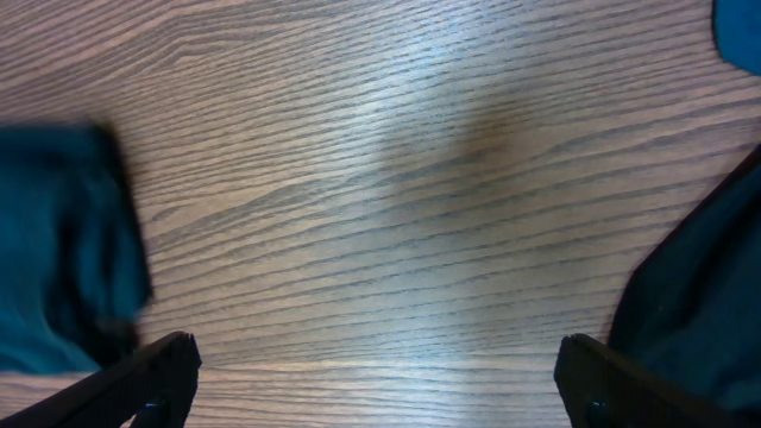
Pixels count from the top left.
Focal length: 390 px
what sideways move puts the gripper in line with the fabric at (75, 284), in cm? Left 21.1 centimeters.
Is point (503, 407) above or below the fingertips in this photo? Below.
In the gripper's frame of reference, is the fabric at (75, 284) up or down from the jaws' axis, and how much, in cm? Down 8.5 centimeters.
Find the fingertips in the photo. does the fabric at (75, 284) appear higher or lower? Higher.
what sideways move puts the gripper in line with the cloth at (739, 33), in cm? Right 14.8 centimeters.
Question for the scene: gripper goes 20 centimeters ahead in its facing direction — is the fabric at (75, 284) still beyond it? No.
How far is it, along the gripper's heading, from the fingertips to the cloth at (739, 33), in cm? 10.3 centimeters.
